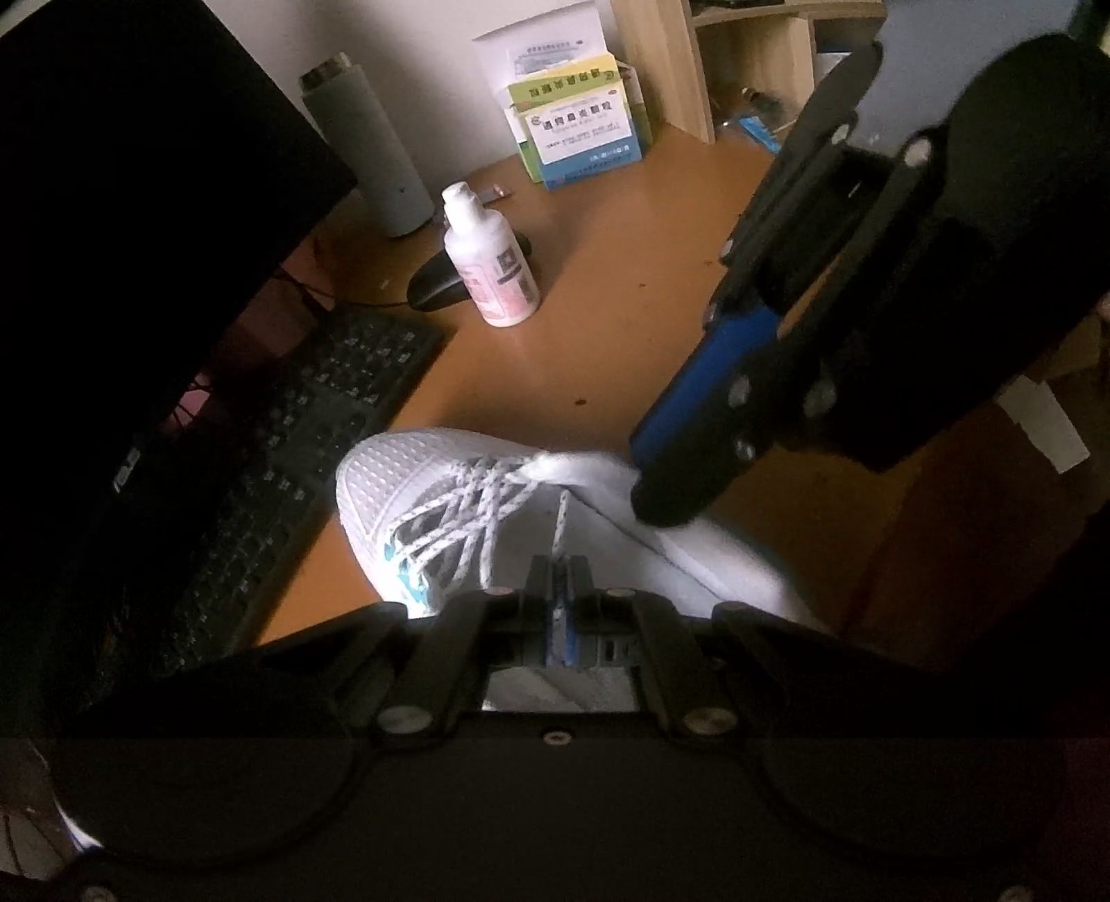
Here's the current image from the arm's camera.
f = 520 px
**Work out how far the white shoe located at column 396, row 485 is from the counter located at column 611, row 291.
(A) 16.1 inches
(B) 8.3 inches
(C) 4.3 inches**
(B)

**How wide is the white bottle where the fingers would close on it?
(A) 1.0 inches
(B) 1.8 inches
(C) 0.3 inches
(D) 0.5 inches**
(B)

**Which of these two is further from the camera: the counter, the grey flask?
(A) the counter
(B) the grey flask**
(B)

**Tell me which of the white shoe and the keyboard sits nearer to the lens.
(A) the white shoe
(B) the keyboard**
(A)

